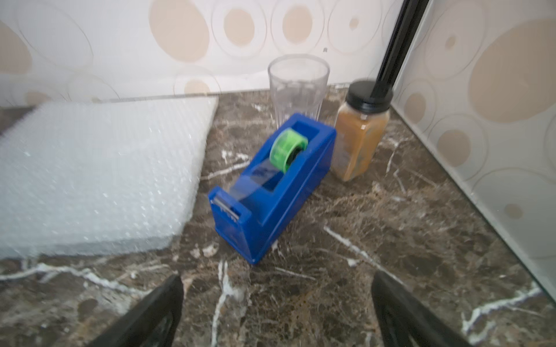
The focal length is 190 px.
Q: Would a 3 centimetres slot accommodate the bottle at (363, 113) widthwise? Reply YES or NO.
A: NO
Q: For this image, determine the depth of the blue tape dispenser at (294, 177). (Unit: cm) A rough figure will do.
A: 18 centimetres
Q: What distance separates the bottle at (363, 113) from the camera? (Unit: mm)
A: 194 millimetres
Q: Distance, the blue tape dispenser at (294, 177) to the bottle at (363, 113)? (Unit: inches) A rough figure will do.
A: 4 inches
